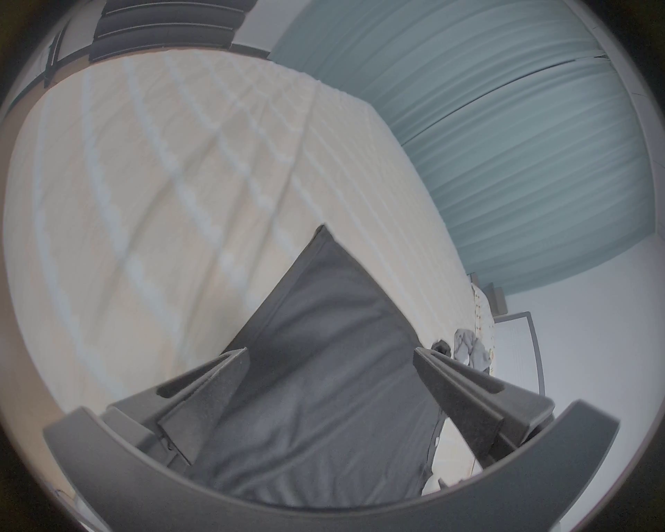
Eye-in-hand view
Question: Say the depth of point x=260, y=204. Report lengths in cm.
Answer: 19.9

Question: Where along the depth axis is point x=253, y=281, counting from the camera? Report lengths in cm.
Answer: 17.2

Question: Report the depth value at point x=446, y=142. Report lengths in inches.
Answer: 39.1

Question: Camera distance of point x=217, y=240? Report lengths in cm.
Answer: 15.6

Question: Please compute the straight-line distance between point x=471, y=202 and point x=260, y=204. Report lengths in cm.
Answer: 156.0

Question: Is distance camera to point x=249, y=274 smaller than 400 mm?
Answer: Yes.

